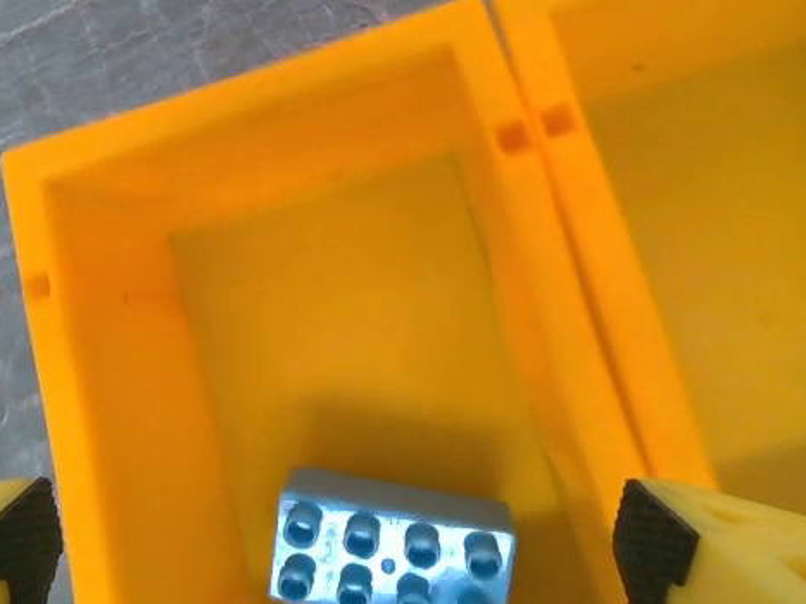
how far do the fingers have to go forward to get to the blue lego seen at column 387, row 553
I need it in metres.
0.061 m
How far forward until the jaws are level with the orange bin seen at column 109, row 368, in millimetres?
67 mm
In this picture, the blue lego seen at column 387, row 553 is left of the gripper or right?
right
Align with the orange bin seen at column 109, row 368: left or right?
left
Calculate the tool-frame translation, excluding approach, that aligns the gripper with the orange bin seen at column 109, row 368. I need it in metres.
left 0.055 m, down 0.024 m
